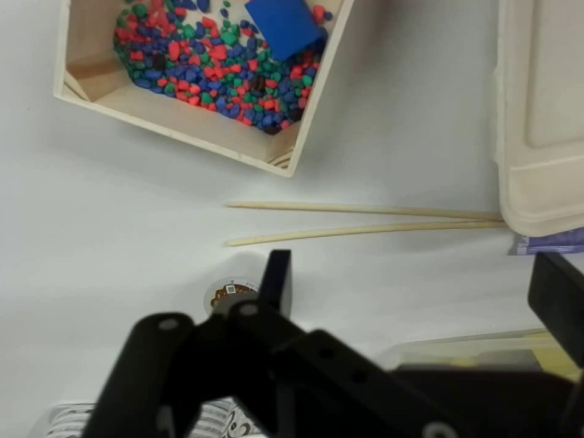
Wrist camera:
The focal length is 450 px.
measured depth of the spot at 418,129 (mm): 297
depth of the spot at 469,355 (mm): 361
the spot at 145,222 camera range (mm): 347
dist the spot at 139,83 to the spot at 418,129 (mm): 185
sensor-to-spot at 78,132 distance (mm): 318
